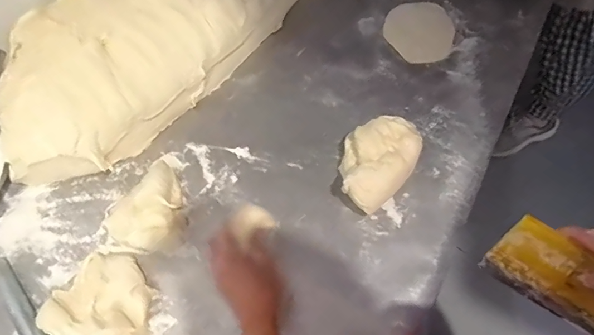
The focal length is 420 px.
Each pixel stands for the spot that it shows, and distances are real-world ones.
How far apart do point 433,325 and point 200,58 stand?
1.02 metres

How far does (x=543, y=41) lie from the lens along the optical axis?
1.09 metres

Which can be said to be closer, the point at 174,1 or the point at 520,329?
the point at 174,1

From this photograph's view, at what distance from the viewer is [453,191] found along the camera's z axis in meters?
0.64

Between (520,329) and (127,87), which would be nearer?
(127,87)

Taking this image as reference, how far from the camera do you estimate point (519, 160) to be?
139.8 centimetres

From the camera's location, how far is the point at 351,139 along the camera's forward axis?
61.8 centimetres

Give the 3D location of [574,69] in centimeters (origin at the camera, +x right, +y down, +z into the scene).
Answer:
(74.5, -26.3, 113.1)

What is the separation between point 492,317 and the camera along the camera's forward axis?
1.20m

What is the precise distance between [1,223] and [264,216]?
16.37 inches

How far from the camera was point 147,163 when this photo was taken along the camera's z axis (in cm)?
66.8

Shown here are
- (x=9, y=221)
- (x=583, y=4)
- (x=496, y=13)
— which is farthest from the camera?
(x=583, y=4)

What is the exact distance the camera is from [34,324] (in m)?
0.56

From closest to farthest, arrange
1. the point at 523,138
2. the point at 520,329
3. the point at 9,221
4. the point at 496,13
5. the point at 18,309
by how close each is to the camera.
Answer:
the point at 18,309
the point at 9,221
the point at 496,13
the point at 520,329
the point at 523,138

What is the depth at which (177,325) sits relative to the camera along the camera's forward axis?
0.57 metres

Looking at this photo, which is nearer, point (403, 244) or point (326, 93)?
point (403, 244)

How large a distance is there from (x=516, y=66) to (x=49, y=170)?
778mm

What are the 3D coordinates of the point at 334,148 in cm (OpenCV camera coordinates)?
(5.8, -3.0, 66.2)

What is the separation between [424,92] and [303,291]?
37.7 cm

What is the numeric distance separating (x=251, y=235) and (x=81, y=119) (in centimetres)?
31.0

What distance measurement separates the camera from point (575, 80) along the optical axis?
115.8 cm

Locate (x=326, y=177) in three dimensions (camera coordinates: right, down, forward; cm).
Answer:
(4.5, 1.6, 64.9)

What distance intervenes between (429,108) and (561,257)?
292 millimetres
